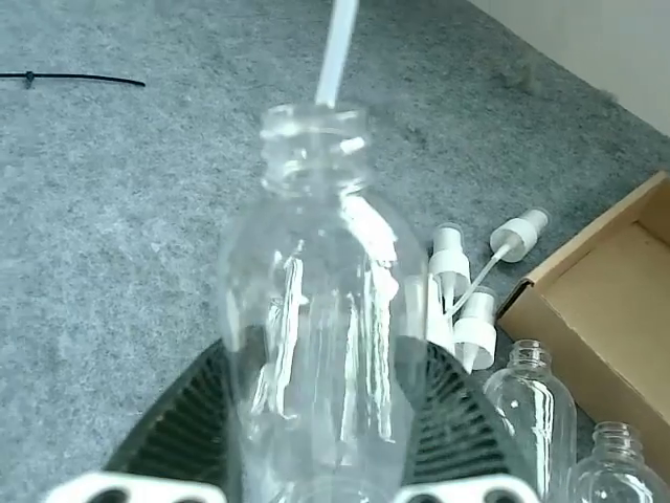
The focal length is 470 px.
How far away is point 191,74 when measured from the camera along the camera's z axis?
1.167 feet

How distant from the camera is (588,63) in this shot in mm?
425

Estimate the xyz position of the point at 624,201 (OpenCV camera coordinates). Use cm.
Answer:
(16.1, -2.9, 27.6)

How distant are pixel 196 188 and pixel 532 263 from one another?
212mm

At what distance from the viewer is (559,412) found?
0.673ft

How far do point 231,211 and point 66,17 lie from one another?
247 millimetres

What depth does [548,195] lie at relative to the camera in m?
0.331

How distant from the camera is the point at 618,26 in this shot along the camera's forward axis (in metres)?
0.394

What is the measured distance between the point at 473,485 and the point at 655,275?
0.283 m

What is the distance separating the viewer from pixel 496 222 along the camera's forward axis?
309 mm

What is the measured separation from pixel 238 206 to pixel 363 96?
14.8 cm

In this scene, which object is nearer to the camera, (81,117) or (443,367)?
(443,367)

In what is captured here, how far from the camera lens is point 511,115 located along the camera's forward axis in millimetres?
382

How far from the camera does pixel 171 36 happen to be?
38.2 centimetres

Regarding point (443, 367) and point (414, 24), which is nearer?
point (443, 367)

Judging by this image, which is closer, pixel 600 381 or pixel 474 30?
pixel 600 381

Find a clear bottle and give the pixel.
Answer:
[319, 326]

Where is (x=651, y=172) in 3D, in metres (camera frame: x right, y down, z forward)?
(0.234, -0.061, 0.365)
